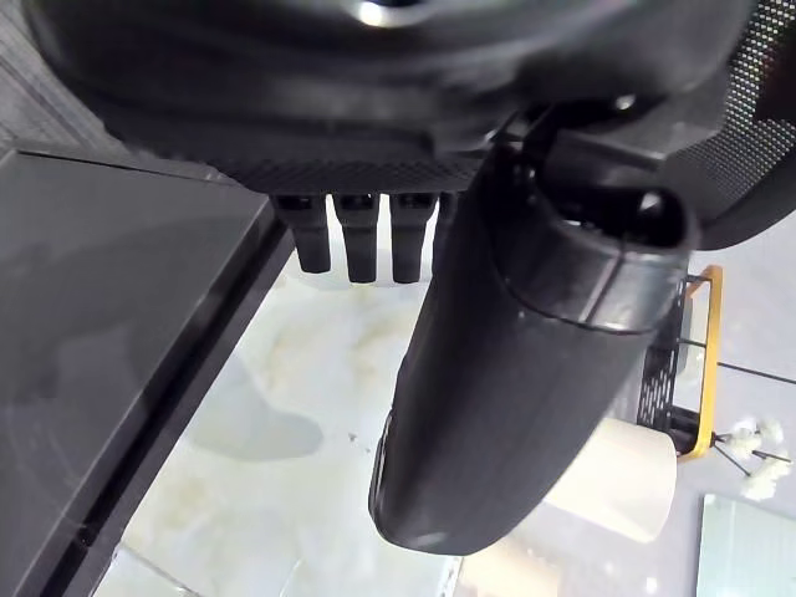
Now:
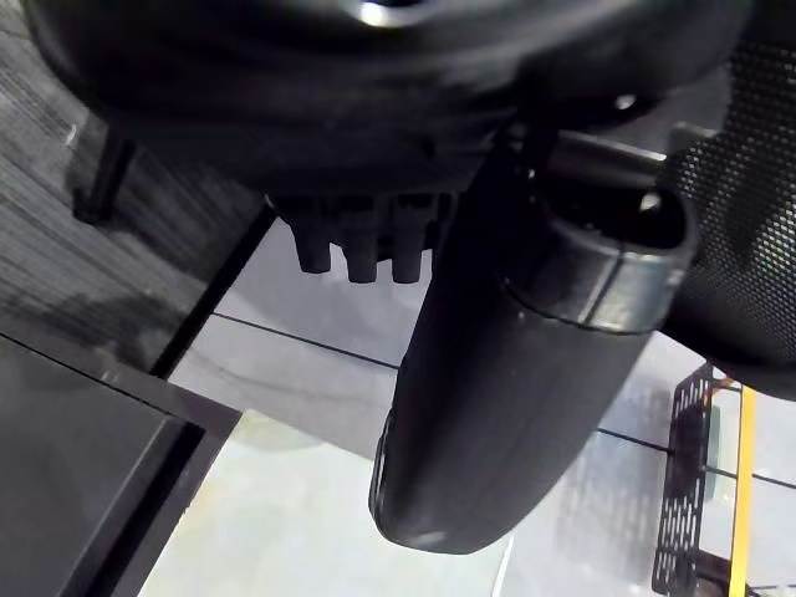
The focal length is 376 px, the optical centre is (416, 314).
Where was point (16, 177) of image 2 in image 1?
[57, 86]
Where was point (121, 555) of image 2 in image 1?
[248, 274]
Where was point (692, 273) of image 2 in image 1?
hidden
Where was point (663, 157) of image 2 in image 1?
on the gripper
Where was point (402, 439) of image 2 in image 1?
on the gripper
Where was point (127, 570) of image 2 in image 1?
[259, 274]
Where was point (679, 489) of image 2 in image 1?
[656, 368]
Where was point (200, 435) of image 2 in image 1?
hidden
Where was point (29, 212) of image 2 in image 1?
[67, 122]
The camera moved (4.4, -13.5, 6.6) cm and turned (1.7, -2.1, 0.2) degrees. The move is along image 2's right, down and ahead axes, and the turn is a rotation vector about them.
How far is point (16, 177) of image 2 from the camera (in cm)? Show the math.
Same point in image 1: (57, 86)
Lens distortion: small
Without the rotation = (57, 86) rotated by (-1.7, 2.1, -0.2) degrees = (87, 109)
Shift in x = 87 - 16 = 71 px
Pixels from centre = 87 - 416 = -329 px
Depth = (focal length × move right - pixels from centre × move ahead) / shift = (376 × 4.4 - (-329) × 6.6) / 71 = (1654.4 - (-2171.4)) / 71 = 3825.8 / 71 = 53.9 cm
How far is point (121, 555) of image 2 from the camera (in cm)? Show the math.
Same point in image 1: (248, 274)
Lens distortion: small
Without the rotation = (248, 274) rotated by (-1.7, 2.1, -0.2) degrees = (265, 286)
Shift in y = 286 - 555 = -269 px
Pixels from centre = 286 - 314 = -28 px
Depth = (focal length × move down - pixels from centre × move ahead) / shift = (376 × (-13.5) - (-28) × 6.6) / (-269) = (-5076 - (-184.8)) / (-269) = -4891.2 / (-269) = 18.2 cm
